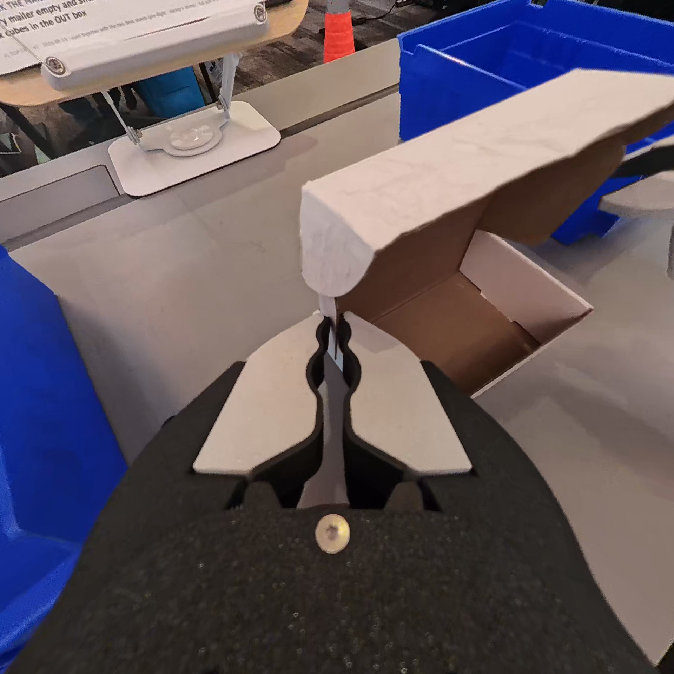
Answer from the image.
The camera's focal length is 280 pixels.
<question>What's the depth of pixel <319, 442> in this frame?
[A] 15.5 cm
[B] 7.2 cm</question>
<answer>[B]</answer>
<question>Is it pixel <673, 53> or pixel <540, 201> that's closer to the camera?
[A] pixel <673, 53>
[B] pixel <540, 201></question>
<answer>[B]</answer>
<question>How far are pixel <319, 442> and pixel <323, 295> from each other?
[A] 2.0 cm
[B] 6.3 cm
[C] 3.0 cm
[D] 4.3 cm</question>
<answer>[B]</answer>
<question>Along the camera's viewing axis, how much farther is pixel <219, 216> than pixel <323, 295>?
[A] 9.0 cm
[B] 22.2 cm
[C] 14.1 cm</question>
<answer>[B]</answer>
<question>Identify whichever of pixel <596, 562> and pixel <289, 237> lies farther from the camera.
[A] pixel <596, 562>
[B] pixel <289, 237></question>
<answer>[B]</answer>
